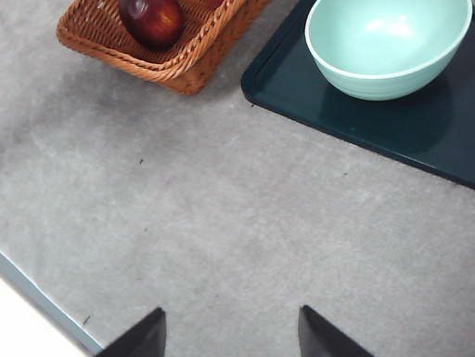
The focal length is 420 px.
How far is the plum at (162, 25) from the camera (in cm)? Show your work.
Real span ≈ 6.2 cm
Endpoints: (124, 25), (184, 25)
Span in pixels = 184 − 124 = 60 px
Depth = focal length × real span / span in pixels = 420 × 6.2 / 60 = 43.4 cm
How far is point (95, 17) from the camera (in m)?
0.47
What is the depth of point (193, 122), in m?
0.42
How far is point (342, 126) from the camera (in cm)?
35.8
